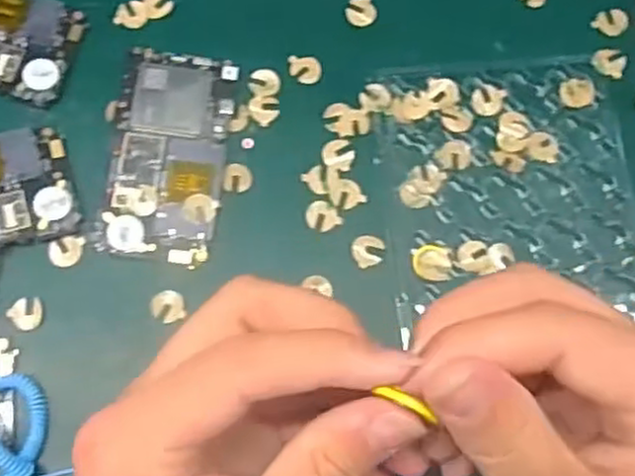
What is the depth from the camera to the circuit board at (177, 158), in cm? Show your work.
Edge pixels: (180, 55), (150, 258)
True span parallel to the image plane ≈ 11.8 cm
Span in the image = sqrt((180 - 150)^2 + (258 - 55)^2) = 205 px
Focal length ≈ 720 px
Depth = focal length * true span / span in the image = 720 * 11.8 / 205 = 41.4 cm
